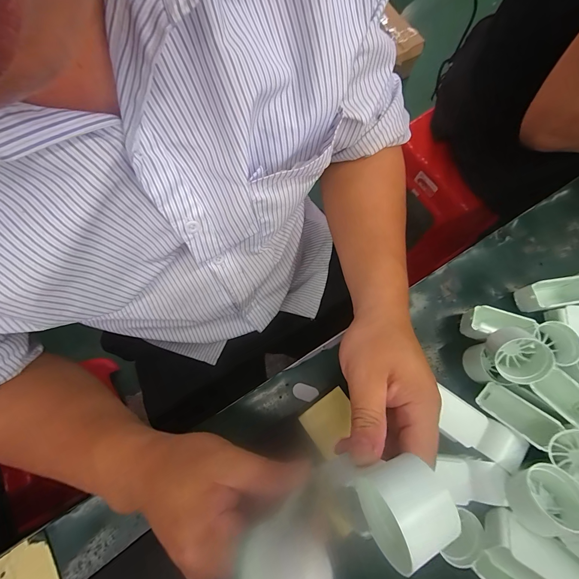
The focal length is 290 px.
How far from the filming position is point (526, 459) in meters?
0.25

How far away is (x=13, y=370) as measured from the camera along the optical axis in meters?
0.26

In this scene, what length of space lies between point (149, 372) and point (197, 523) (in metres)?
0.42

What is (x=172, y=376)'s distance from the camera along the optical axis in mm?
552

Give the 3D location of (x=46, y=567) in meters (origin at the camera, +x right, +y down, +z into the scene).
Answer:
(-0.201, 0.230, 0.243)

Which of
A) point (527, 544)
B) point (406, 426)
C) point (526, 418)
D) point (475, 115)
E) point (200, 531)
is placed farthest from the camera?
point (475, 115)

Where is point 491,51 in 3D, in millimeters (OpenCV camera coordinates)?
(341, -402, 496)

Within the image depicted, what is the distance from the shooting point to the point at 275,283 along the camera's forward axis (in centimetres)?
36.2

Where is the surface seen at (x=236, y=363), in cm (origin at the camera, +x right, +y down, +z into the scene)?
(-11.2, 15.6, 61.8)

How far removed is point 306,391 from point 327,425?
1.41 inches

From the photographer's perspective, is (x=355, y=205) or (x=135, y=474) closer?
(x=135, y=474)

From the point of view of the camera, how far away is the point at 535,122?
0.36 metres

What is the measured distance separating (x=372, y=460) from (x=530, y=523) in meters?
0.15

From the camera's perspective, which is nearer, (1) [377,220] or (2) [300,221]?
(1) [377,220]

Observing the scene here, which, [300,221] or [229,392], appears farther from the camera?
[229,392]

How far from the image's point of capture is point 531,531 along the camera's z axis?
0.21 m

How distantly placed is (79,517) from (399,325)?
1.041 ft

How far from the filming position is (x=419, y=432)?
7.21 inches

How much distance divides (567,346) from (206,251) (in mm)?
336

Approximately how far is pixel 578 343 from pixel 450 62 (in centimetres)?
64.5

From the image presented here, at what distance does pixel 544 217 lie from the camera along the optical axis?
0.34m

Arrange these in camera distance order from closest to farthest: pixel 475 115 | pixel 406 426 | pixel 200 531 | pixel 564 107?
pixel 200 531 < pixel 406 426 < pixel 564 107 < pixel 475 115

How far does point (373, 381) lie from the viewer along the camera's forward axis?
0.650ft
